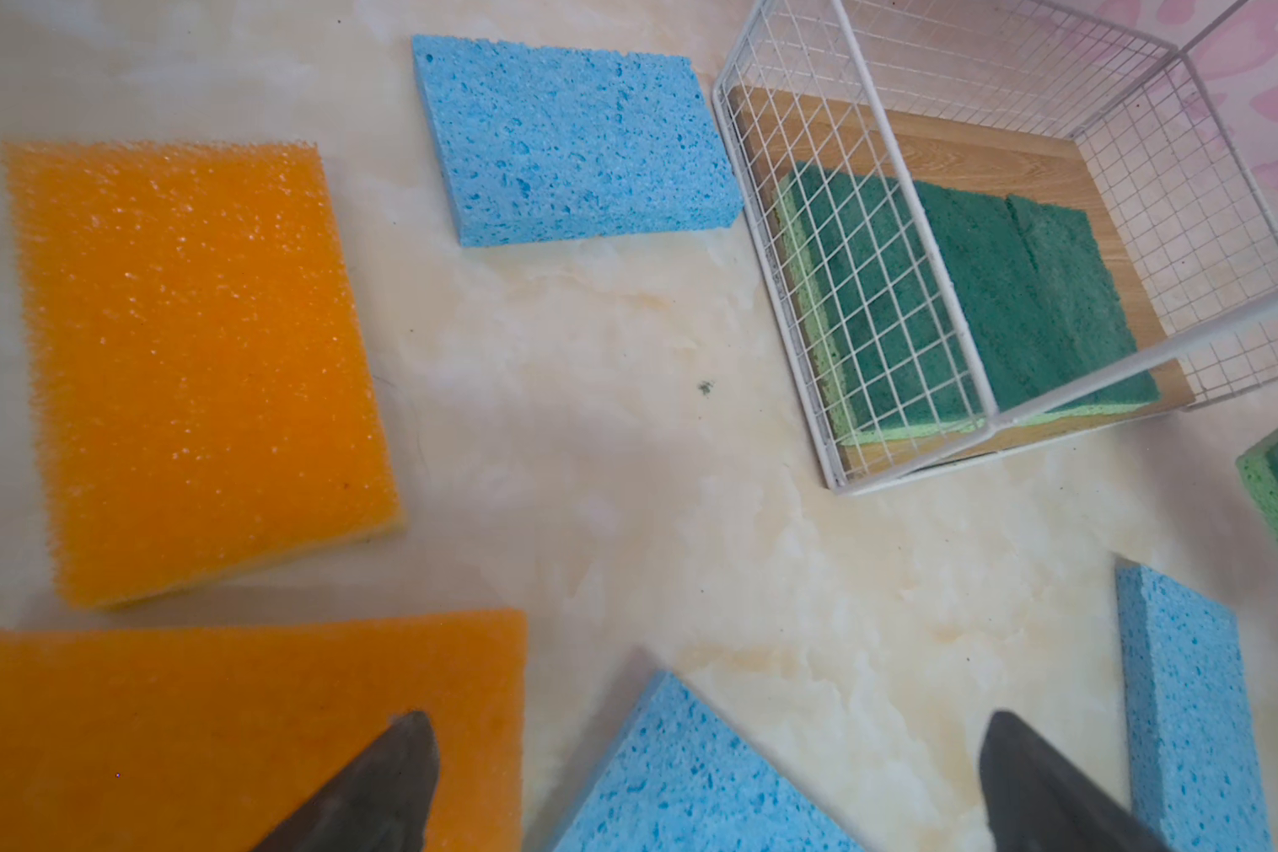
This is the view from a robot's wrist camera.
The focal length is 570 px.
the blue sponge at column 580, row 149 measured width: 7.9cm
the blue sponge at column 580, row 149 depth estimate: 22.3cm
